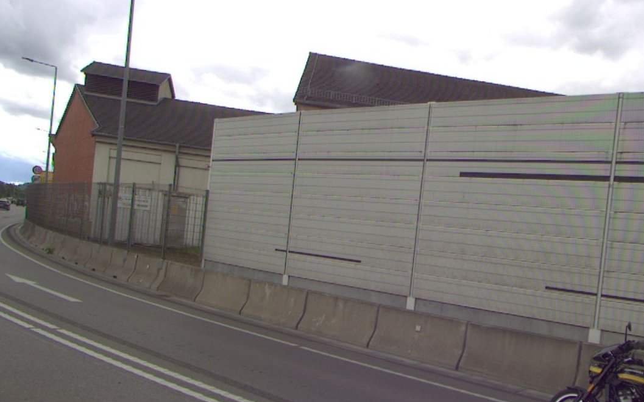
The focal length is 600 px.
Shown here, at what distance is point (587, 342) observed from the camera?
8.84m

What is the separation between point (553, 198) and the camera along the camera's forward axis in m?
10.6

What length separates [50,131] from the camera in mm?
46681

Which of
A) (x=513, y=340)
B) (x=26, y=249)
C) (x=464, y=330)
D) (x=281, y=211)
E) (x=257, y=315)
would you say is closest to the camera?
(x=513, y=340)

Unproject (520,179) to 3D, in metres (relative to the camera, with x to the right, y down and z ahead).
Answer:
(3.78, -0.41, 11.12)

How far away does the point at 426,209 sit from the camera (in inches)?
495

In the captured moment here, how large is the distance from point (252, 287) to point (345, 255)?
7.51ft

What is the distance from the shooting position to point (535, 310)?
34.8 ft

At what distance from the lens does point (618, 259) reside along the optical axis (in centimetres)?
968

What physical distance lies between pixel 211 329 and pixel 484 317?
5.20 metres

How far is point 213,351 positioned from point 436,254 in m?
5.18

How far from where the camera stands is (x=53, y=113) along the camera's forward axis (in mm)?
46865

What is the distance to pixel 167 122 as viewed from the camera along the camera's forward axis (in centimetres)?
3523

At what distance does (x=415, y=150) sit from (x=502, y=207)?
2.46 metres

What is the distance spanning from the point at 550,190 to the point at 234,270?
31.4 ft

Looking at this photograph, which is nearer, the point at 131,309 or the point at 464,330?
the point at 464,330

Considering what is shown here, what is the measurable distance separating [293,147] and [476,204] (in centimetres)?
565

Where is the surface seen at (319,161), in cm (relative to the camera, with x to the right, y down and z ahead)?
(-1, -92, 1499)

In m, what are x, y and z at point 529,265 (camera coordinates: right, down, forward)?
(3.88, 1.14, 10.78)

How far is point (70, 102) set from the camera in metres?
40.8

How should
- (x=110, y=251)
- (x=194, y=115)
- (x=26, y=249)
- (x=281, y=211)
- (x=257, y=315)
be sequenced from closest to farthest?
(x=257, y=315) → (x=281, y=211) → (x=110, y=251) → (x=26, y=249) → (x=194, y=115)

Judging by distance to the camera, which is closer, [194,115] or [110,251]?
[110,251]

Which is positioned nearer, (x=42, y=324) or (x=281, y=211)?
(x=42, y=324)
